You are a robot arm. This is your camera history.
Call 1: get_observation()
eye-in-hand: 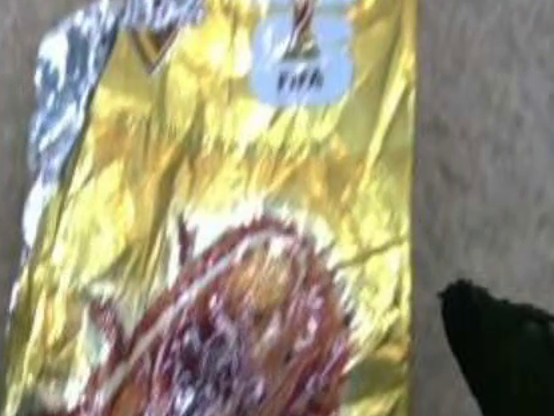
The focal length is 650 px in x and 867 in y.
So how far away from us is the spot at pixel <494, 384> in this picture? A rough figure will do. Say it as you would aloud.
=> one hundred nineteen millimetres
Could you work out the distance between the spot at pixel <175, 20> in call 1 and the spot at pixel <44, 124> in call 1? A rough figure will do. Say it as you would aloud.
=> thirty-one millimetres
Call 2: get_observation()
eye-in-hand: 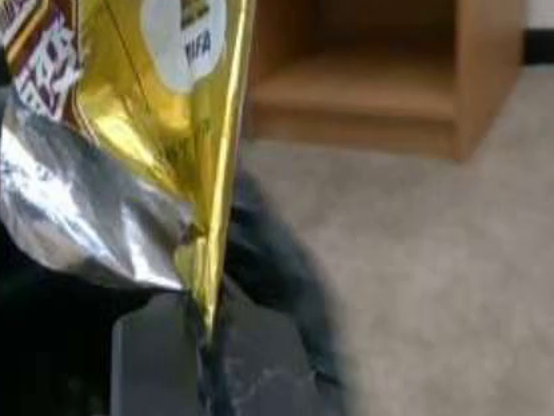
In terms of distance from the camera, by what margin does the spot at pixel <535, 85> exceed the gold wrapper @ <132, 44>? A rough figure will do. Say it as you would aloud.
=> one thousand one hundred fifty-four millimetres
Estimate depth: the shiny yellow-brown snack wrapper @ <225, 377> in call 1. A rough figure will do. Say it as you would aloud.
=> one hundred sixteen millimetres
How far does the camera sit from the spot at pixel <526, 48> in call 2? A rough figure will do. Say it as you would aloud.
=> one thousand three hundred twenty-seven millimetres
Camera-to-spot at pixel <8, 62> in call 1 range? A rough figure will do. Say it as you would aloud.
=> one hundred thirty-nine millimetres
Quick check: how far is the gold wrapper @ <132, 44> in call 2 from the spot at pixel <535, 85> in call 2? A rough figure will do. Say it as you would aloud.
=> one thousand two hundred fifty millimetres
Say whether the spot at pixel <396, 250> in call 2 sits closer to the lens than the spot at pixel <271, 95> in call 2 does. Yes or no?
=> yes
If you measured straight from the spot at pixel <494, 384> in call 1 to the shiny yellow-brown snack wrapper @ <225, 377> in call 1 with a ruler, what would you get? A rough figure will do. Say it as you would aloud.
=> forty-five millimetres
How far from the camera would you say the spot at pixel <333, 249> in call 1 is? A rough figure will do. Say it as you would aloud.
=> one hundred twenty-three millimetres
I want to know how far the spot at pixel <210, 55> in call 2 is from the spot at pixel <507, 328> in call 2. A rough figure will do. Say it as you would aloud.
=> seven hundred fifty-seven millimetres
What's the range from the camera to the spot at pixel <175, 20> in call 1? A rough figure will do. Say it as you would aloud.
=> one hundred thirty-four millimetres
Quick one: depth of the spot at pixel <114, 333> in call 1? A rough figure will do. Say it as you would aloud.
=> one hundred fifteen millimetres
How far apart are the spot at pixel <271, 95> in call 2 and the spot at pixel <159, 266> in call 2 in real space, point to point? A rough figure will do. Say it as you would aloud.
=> one thousand one hundred forty-seven millimetres
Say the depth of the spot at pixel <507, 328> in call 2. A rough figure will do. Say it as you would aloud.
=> eight hundred seventeen millimetres
